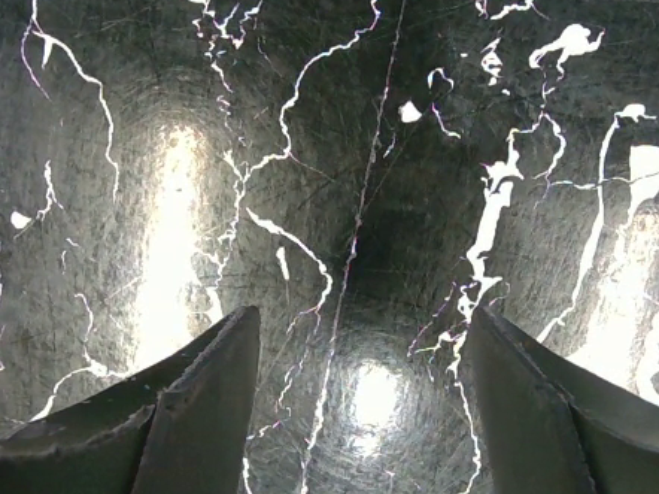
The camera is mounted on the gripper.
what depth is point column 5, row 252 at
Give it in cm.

It's about 21 centimetres away.

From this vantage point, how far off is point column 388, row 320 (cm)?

Its depth is about 20 centimetres.

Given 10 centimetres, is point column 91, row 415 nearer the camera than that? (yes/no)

yes

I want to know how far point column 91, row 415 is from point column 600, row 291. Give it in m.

I'd say 0.17 metres.

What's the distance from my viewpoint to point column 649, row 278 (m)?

Somewhere near 0.19 metres.

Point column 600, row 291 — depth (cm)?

19 centimetres, roughly.

